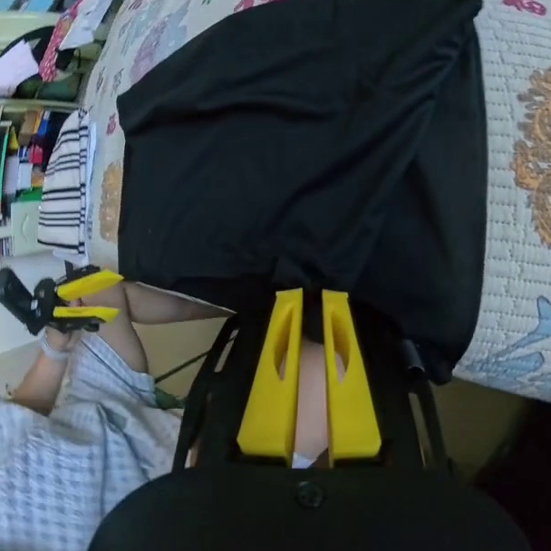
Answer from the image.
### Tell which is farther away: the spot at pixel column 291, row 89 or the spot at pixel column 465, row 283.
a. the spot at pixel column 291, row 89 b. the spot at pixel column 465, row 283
a

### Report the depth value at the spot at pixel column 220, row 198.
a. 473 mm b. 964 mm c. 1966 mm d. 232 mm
d

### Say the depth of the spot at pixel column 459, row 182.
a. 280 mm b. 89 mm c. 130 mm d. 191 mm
c

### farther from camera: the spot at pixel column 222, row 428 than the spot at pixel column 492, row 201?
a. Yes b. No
b

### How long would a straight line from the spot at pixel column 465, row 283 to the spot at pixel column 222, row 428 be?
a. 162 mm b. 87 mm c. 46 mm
a

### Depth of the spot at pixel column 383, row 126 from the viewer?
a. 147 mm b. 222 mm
a

